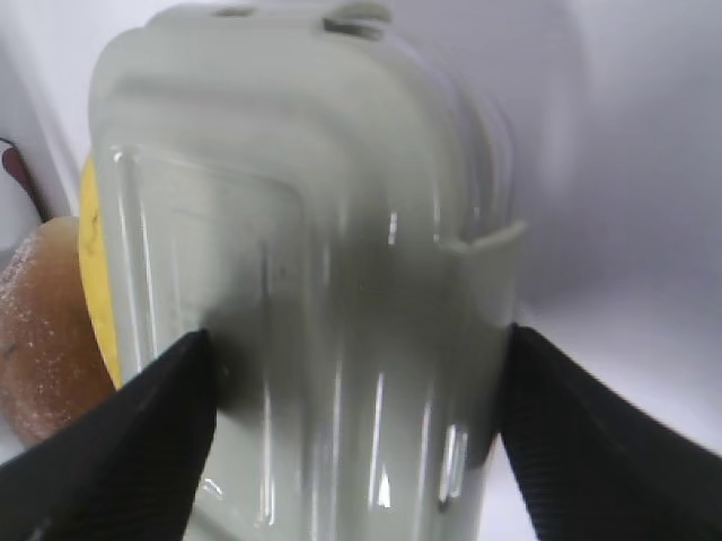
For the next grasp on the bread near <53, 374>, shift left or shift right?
left
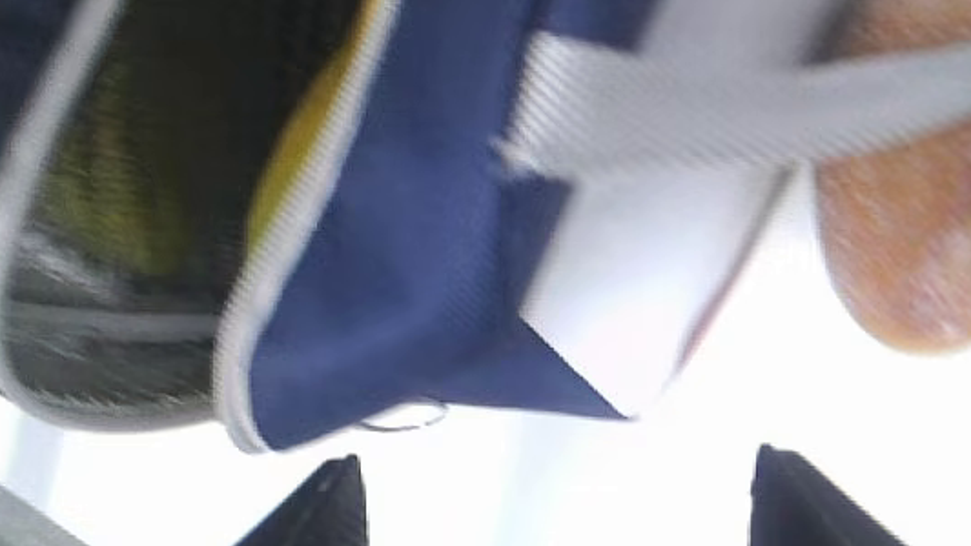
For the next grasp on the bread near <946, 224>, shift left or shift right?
right
